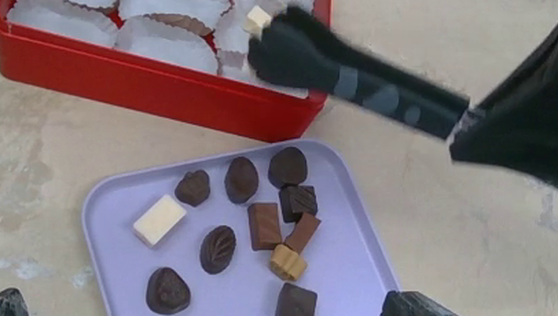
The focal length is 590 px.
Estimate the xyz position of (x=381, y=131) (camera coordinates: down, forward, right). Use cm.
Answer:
(-2.3, 54.7, 9.2)

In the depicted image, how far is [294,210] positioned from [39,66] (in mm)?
218

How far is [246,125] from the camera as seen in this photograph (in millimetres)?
477

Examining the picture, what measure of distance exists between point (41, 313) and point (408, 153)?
1.115 feet

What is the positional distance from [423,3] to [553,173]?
1.285 ft

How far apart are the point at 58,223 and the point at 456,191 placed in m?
0.345

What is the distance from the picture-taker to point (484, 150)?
311 millimetres

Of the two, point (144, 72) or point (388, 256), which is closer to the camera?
point (144, 72)

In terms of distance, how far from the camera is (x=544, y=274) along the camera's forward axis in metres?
0.535

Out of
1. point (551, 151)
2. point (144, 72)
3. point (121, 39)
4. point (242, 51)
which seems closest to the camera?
point (551, 151)

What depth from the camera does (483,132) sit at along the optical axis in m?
0.306

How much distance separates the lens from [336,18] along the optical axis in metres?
0.593

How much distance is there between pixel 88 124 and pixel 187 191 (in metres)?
0.094

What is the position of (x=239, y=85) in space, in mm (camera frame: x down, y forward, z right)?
(-52, 439, -29)

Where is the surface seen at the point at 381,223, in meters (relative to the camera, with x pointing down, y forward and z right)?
(0.055, 0.500, 0.085)

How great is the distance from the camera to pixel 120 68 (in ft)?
1.394

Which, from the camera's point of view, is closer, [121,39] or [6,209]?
[6,209]

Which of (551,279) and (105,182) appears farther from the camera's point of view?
(551,279)

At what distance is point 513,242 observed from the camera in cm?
53.9

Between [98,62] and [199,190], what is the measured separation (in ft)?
0.383

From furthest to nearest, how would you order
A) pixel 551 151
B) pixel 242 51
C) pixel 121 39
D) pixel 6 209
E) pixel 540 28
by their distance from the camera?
1. pixel 540 28
2. pixel 242 51
3. pixel 121 39
4. pixel 6 209
5. pixel 551 151

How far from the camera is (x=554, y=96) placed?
266mm

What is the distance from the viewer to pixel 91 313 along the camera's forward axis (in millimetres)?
385
